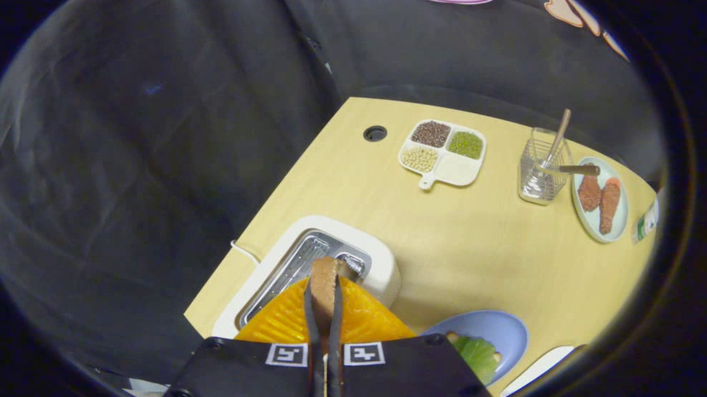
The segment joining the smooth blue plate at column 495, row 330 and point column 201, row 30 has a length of 92 centimeters.
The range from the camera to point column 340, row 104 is 77 centimeters.
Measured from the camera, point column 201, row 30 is 35 centimeters away.
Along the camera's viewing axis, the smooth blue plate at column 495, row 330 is 23 centimeters out.
